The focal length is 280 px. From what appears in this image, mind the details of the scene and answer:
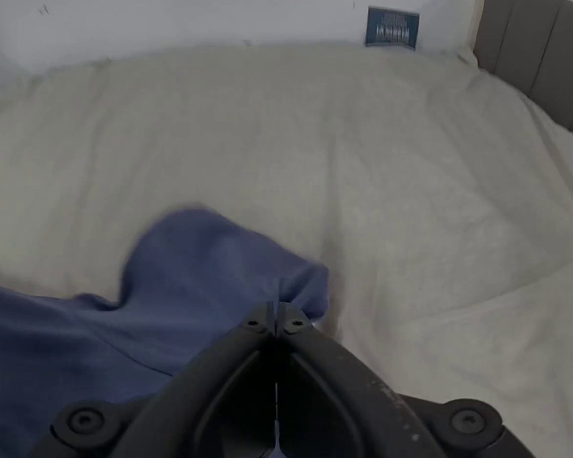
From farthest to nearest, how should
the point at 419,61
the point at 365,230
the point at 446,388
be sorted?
the point at 419,61, the point at 365,230, the point at 446,388

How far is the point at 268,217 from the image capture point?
28.5 cm

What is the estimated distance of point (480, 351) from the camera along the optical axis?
195 millimetres

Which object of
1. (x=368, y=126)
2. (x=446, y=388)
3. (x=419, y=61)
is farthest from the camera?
(x=419, y=61)

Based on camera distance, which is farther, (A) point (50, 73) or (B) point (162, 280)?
(A) point (50, 73)

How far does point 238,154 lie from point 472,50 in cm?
83.6

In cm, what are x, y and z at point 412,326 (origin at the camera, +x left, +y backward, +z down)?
(-10.7, -21.6, 8.7)

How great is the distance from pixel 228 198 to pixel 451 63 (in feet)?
2.45

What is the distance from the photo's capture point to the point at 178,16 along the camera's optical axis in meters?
0.65

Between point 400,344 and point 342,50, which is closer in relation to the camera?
point 400,344

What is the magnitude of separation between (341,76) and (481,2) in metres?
0.61

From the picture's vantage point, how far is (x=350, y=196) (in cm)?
29.8

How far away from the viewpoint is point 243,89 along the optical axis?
0.46m

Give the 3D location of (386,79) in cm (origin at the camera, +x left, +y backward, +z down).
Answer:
(-21.2, -49.3, -30.4)

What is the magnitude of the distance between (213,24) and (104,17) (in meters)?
0.41

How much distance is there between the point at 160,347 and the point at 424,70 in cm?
72.7

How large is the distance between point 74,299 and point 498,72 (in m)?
0.97

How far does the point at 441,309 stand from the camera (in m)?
0.22

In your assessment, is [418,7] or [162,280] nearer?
[162,280]

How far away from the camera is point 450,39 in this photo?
679 millimetres

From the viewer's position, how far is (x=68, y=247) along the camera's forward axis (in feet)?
0.83

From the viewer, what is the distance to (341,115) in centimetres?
39.7

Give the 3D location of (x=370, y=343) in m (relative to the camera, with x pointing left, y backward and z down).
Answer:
(-0.068, -0.210, 0.096)
